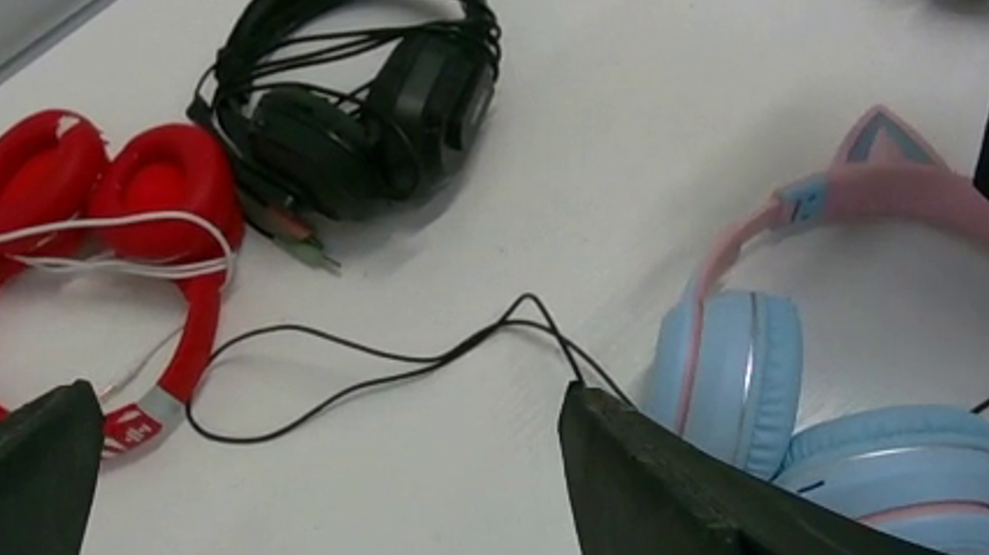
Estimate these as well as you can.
- Is it untrue that the cat ear is not left of the black headset? Format: JSON
- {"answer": "no"}
- Is it wrong to say that the black headset sits left of the glossy red headphones from the camera's point of view? Format: JSON
- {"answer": "yes"}
- A tight bounding box around the glossy red headphones must grow to also include the cat ear. Which side edge has to be pushed outward, the right or left one? Format: JSON
- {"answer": "right"}
